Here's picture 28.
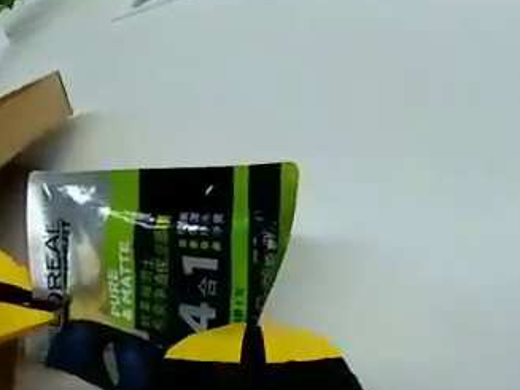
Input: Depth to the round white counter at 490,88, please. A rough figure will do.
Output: 16 cm.
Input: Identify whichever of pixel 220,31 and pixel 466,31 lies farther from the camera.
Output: Pixel 220,31.
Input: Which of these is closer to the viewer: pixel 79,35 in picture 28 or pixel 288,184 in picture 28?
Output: Pixel 288,184 in picture 28.
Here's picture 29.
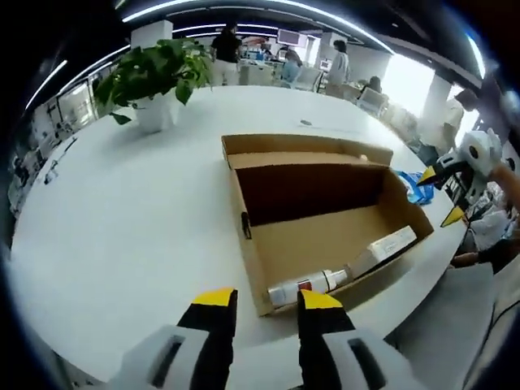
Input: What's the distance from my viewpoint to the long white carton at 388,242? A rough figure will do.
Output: 19 cm.
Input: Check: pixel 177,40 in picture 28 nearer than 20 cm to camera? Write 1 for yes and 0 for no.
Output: 0
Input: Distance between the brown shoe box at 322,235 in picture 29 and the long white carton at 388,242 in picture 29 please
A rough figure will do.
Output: 10 cm.
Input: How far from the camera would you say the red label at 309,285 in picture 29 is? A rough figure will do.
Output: 18 cm.
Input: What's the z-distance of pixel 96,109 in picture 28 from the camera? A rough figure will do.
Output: 26 cm.
